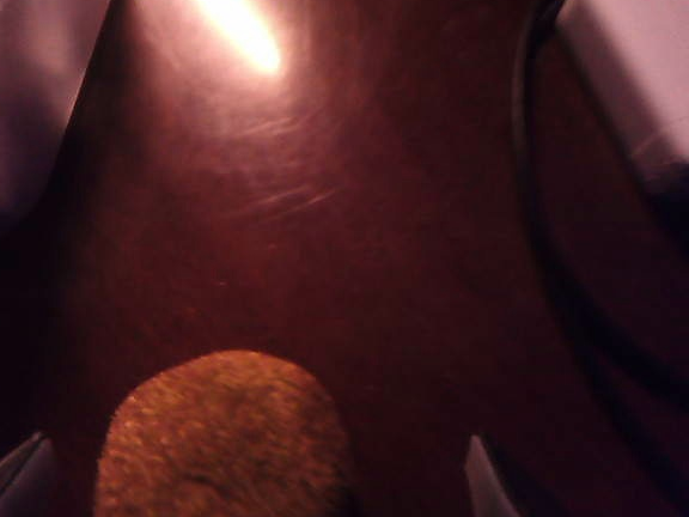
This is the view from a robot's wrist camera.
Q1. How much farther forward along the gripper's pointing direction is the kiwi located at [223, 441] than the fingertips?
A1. Something like 0.9 centimetres.

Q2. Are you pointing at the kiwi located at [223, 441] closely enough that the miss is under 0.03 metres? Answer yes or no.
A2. Yes.

